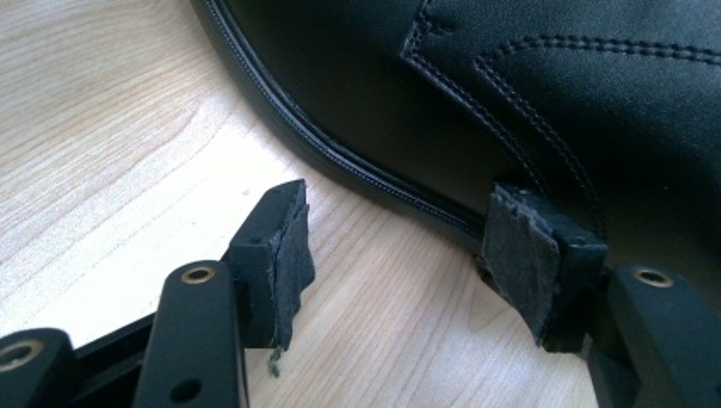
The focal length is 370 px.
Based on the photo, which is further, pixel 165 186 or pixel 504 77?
pixel 165 186

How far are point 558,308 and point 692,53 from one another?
55mm

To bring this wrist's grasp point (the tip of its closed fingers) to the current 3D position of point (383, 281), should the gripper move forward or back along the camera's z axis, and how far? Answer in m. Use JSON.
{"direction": "forward", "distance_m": 0.023}

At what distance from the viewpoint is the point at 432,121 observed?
0.109 m

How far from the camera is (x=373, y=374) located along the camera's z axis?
4.84 inches

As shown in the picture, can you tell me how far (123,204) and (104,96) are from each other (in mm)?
41

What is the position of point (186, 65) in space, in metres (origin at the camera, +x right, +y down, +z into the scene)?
(-0.066, -0.052, 0.139)

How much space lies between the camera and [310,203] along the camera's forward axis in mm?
136

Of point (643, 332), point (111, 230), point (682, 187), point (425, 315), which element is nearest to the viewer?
point (643, 332)

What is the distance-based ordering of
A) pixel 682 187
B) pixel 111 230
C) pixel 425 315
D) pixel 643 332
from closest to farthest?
pixel 643 332
pixel 682 187
pixel 111 230
pixel 425 315

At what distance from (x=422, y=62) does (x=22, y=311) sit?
0.129 metres

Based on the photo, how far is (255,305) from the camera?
0.243ft

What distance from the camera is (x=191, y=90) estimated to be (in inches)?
5.36

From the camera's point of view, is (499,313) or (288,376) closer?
(288,376)

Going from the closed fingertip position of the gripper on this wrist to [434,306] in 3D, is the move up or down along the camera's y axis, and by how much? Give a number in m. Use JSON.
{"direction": "down", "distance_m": 0.036}

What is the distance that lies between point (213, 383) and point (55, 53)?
0.139m

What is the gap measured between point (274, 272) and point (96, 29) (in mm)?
125

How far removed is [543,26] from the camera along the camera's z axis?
7.6 centimetres

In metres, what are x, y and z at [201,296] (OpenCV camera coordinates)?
(-0.027, 0.016, 0.063)

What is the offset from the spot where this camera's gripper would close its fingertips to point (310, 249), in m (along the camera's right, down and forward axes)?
(-0.028, 0.014, 0.019)

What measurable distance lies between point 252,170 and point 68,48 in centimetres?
7.6

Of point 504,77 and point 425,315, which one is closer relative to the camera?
point 504,77

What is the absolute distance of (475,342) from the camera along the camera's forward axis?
0.449 feet

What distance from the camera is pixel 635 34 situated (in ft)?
0.236

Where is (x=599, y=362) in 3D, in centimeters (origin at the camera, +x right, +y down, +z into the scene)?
(4.3, 2.9, 6.7)

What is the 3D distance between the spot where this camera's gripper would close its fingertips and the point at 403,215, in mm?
34

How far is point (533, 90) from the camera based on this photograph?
80 mm
